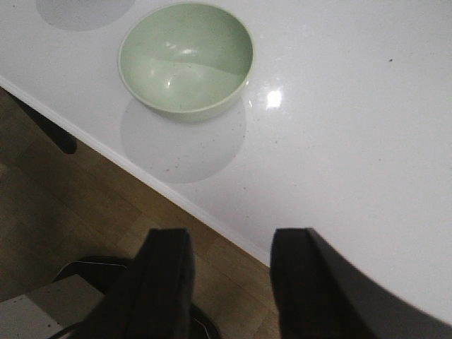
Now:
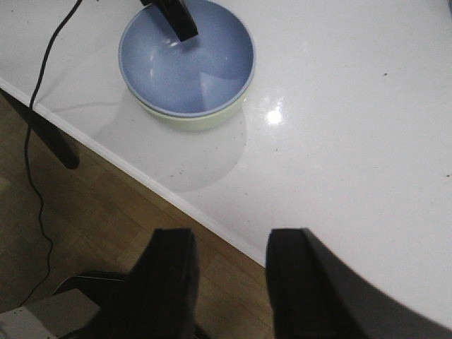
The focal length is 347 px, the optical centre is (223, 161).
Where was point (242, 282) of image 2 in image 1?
[242, 265]
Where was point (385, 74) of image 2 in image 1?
[390, 60]
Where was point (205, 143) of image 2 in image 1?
[202, 135]
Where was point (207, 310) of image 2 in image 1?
[208, 293]
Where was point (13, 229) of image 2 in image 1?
[12, 215]
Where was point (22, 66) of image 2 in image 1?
[10, 53]
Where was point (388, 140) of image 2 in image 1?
[392, 131]
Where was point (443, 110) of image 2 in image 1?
[450, 98]
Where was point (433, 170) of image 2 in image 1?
[438, 162]
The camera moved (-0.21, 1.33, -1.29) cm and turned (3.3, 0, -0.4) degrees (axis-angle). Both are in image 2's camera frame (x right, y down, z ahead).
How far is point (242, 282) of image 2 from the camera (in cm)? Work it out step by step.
Same point in image 1: (242, 265)
Lens distortion: small
Without the rotation = (242, 265) rotated by (-3.3, 0, 0.4) degrees = (242, 287)
Parallax in y = 287 − 282 = 5 px, too small to triangulate
Depth ≈ 104.5 cm
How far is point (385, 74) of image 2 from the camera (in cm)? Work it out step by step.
Same point in image 1: (390, 60)
Lens distortion: small
Without the rotation = (390, 60) rotated by (-3.3, 0, 0.4) degrees = (388, 82)
Parallax in y = 82 − 74 = 8 px, too small to triangulate
Depth ≈ 42.2 cm
